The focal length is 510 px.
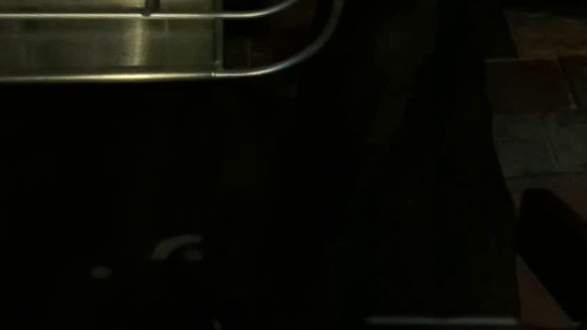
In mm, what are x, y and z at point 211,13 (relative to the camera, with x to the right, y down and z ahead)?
(-43, -79, 264)

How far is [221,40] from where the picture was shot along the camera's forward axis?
259mm

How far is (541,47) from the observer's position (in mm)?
383

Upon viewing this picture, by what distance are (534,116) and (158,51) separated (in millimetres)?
255

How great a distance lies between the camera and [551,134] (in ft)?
1.149

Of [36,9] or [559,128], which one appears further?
[559,128]

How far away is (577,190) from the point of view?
1.087ft

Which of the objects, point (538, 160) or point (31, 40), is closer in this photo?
point (31, 40)

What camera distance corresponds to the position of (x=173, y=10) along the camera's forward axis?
27.1 centimetres

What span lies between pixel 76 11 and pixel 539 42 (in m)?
0.321

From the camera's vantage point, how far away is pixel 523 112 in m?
0.357

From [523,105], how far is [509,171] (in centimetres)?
5.6

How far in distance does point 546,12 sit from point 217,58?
28.0 cm

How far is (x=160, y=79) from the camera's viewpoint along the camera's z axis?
0.818 ft

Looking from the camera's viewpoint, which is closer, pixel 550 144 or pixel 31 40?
pixel 31 40

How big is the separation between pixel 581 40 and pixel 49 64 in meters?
0.365

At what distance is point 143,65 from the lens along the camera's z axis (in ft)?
0.844

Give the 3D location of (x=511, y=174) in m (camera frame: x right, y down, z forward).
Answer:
(0.141, 0.006, 0.336)

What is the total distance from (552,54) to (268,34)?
210 mm

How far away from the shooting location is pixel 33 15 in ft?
0.834

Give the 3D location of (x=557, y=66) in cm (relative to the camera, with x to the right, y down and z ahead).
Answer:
(19.2, -7.2, 37.6)
